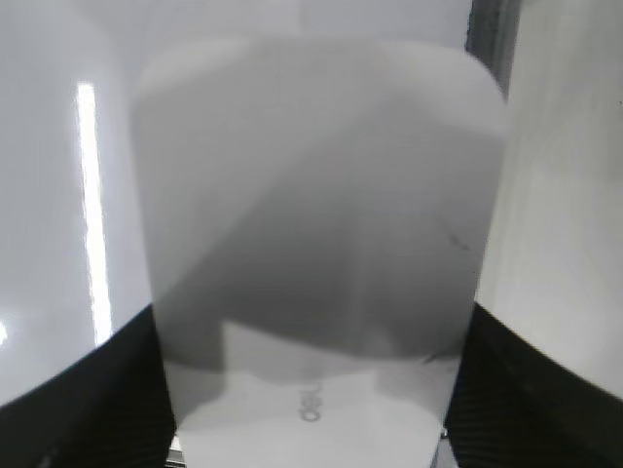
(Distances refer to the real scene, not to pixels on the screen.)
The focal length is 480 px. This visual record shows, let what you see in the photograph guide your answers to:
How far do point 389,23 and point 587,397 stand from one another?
16.3 centimetres

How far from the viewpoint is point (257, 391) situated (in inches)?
3.72

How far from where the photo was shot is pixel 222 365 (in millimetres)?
93

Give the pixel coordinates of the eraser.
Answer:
(321,243)

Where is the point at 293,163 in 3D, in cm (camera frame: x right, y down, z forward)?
(-0.4, -0.9, 8.4)

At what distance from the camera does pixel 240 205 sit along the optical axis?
0.086 metres

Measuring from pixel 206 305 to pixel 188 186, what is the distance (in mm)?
23

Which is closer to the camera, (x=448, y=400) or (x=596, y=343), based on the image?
(x=448, y=400)

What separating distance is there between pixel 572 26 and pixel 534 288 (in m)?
0.114

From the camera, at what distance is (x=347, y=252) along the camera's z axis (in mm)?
86

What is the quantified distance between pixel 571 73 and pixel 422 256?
152 mm

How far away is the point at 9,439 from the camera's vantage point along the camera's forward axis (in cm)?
6.1

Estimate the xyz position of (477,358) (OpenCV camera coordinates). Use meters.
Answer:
(0.030, 0.026, 0.089)

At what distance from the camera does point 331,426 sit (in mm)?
97

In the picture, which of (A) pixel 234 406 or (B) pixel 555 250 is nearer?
(A) pixel 234 406

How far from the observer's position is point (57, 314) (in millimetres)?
257

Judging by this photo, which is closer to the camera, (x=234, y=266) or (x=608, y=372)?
(x=234, y=266)

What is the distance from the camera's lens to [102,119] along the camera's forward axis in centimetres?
22.4
